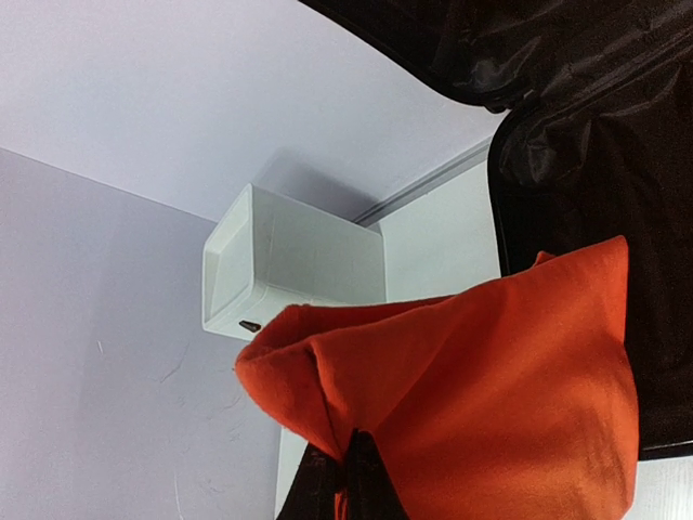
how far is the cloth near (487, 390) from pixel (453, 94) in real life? Roughly 38.5 centimetres.
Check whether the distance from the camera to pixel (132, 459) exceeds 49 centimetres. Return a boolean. True
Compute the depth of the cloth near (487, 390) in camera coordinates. It's 12.1 centimetres away.
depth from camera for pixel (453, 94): Estimated at 40.5 centimetres.
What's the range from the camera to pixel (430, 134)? 58.3 centimetres.
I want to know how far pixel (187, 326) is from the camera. Close to 80.4 centimetres.
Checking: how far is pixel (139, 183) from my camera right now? Somewhere near 75.6 centimetres.
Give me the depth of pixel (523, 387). I'd estimate 12.5 centimetres.
